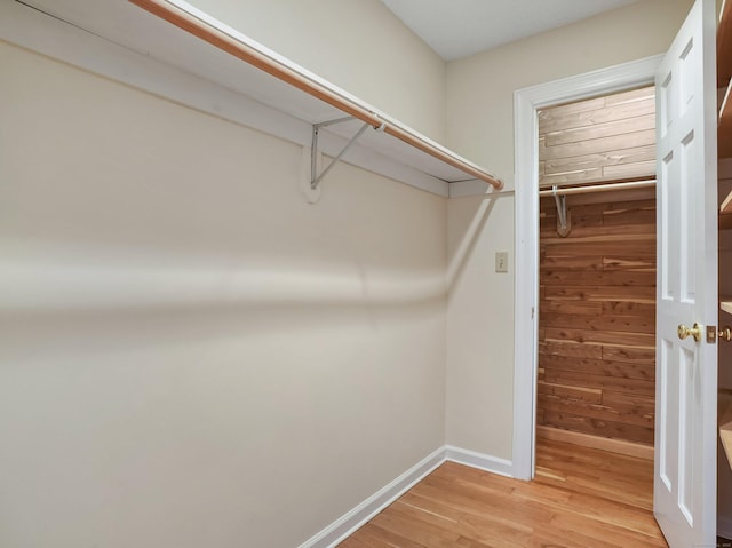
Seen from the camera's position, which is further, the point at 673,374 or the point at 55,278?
the point at 673,374

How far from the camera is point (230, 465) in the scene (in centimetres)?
124

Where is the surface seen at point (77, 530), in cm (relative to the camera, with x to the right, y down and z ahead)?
(-64, 57, 92)

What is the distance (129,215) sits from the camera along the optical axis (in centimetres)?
101

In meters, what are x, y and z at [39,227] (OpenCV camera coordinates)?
(-0.68, -0.10, 0.86)

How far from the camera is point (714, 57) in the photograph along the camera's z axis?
4.05ft

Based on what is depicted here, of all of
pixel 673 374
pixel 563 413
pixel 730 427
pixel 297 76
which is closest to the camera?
pixel 297 76

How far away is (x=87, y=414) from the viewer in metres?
0.93

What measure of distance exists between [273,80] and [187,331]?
2.35 feet

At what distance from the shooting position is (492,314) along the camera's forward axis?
7.45 ft

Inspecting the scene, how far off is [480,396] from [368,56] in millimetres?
1822

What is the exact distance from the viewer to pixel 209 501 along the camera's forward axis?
3.87 feet

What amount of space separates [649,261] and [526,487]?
1.51 metres

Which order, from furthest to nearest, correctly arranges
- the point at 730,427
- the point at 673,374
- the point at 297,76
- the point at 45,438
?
the point at 673,374
the point at 730,427
the point at 297,76
the point at 45,438

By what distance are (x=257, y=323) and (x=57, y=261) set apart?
565 mm

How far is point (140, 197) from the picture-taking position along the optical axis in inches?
40.4

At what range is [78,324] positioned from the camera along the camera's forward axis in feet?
3.02

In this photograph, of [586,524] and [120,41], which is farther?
[586,524]

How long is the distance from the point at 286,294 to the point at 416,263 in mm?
914

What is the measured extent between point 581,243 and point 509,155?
91 centimetres

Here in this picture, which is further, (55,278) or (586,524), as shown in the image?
(586,524)

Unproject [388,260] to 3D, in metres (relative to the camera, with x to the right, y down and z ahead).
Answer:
(0.10, -0.06, 1.93)

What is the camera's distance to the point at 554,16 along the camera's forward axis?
200 cm
